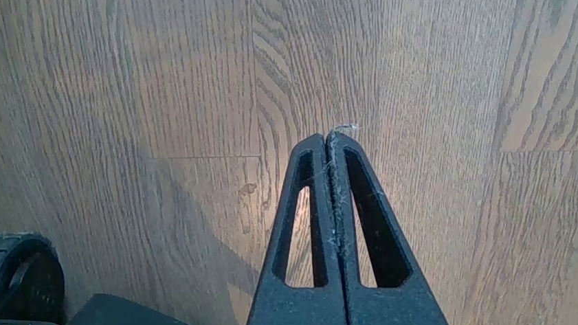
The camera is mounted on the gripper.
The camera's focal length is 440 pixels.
the surface at (72, 104) depth estimate: 46 cm
the surface at (170, 86) range from camera: 45 cm
sensor-to-surface at (413, 93) distance: 45 cm
closest to lens, the surface at (176, 233) or the surface at (510, 104): the surface at (510, 104)
range to the surface at (312, 5): 42 cm
